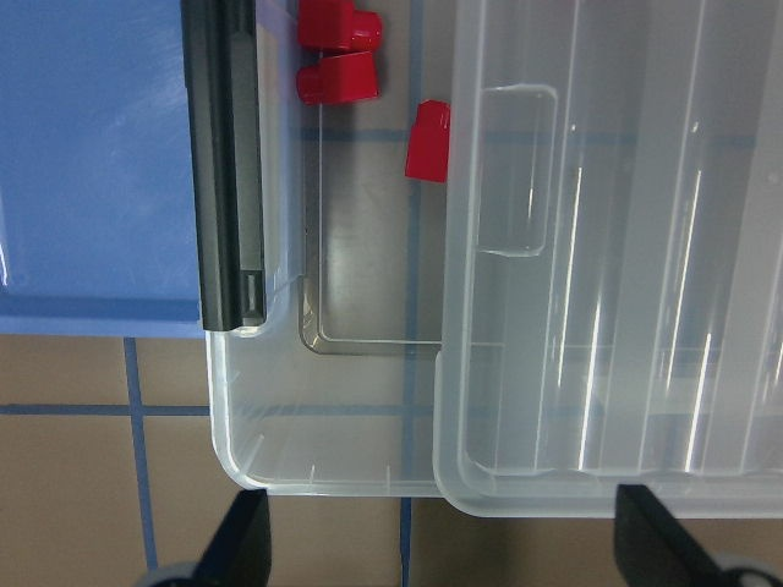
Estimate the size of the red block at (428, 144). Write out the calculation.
True size ≈ 5.9 cm
Edges: (425, 179), (434, 100)
Size in pixels = sqrt((434 - 425)^2 + (179 - 100)^2) = 80 px
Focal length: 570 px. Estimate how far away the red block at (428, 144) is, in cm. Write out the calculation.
Depth = focal length * true size / size in pixels = 570 * 5.9 / 80 = 42.0 cm
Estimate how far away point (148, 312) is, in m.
0.46
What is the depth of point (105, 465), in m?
0.52
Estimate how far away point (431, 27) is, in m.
0.43
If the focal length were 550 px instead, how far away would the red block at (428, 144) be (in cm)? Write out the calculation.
Depth = focal length * true size / size in pixels = 550 * 5.9 / 80 = 40.6 cm
